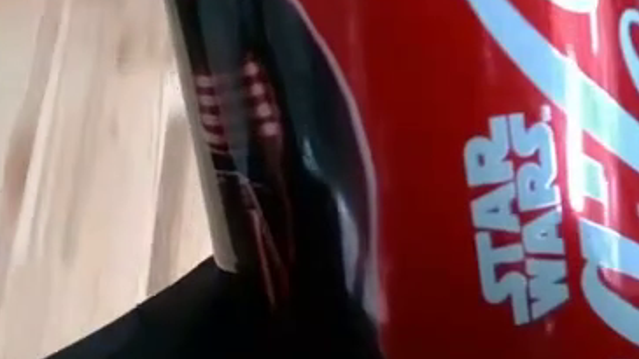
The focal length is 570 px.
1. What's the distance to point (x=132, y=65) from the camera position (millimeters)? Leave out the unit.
462
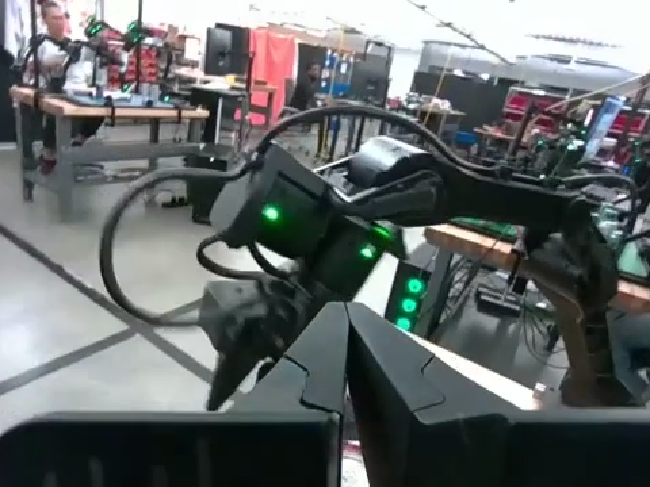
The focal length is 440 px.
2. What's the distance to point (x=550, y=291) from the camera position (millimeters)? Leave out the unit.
494
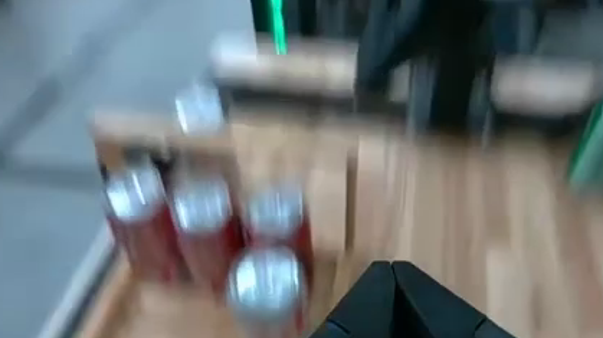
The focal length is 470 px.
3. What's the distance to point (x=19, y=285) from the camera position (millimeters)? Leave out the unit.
1543
